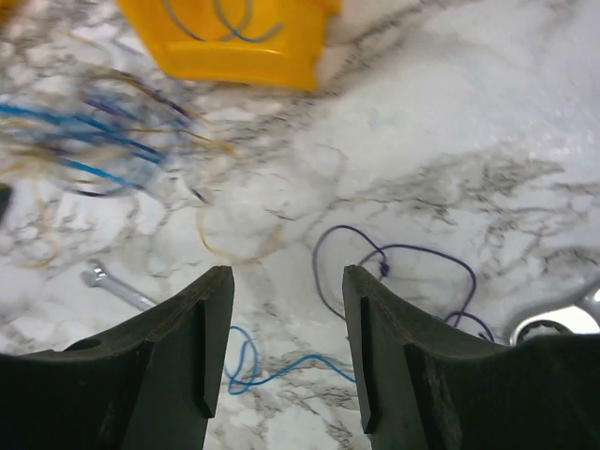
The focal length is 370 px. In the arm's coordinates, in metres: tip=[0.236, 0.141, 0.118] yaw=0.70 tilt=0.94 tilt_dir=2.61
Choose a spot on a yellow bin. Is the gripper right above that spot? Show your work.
Yellow bin: at (282, 60)
Going straight down, the gripper lands at: (357, 255)
Error right in the picture ≈ -0.031 m
Error up in the picture ≈ 0.117 m
Picture right, in the arm's axes = (cos(yaw), sin(yaw)) = (cos(0.70), sin(0.70)) = (0.765, 0.644)
Picture up, in the arm's axes = (-sin(yaw), cos(yaw)) = (-0.644, 0.765)
Move = error right × picture right + error up × picture up = -0.031 × (0.765, 0.644) + 0.117 × (-0.644, 0.765) = (-0.099, 0.070) m
Goal = tip + move = (0.236, 0.141) + (-0.099, 0.070) = (0.137, 0.211) m
Distance to move = √((-0.099)² + 0.070²) = 0.121 m
Lined up (within 0.02 m)? 0.121 ≥ 0.02, so no
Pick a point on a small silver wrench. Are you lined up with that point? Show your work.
Small silver wrench: at (97, 278)
Going straight down, the gripper lands at: (357, 255)
Error right in the picture ≈ -0.247 m
Error up in the picture ≈ -0.029 m
Picture right, in the arm's axes = (cos(yaw), sin(yaw)) = (cos(0.70), sin(0.70)) = (0.765, 0.644)
Picture up, in the arm's axes = (-sin(yaw), cos(yaw)) = (-0.644, 0.765)
Move = error right × picture right + error up × picture up = -0.247 × (0.765, 0.644) + (-0.029) × (-0.644, 0.765) = (-0.170, -0.181) m
Goal = tip + move = (0.236, 0.141) + (-0.170, -0.181) = (0.066, -0.040) m
Distance to move = √((-0.170)² + (-0.181)²) = 0.248 m
Lined up (within 0.02 m)? 0.248 ≥ 0.02, so no
